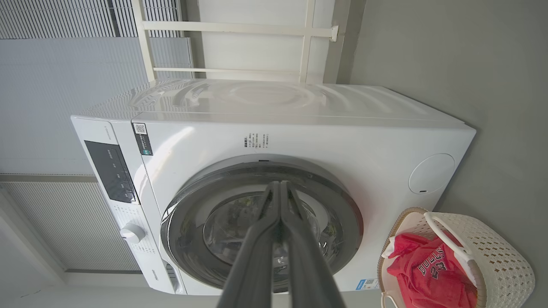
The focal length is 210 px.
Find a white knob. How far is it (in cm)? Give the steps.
Position in the image: (132, 233)
Edges: (124, 225), (140, 241)
Size in pixels = sqrt((140 - 124)^2 + (241 - 225)^2) = 23 px
Real size: about 5.1 cm
Distance from the camera = focal length * real size / size in pixels = 210 * 5.1 / 23 = 46.6 cm
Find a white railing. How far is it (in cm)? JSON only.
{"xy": [305, 31], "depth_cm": 91.8}
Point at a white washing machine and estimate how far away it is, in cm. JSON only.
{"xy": [191, 141], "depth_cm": 37.5}
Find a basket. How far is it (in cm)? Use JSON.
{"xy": [501, 268], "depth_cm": 28.8}
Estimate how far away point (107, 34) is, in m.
0.904
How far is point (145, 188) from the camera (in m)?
0.430
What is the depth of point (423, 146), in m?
0.393
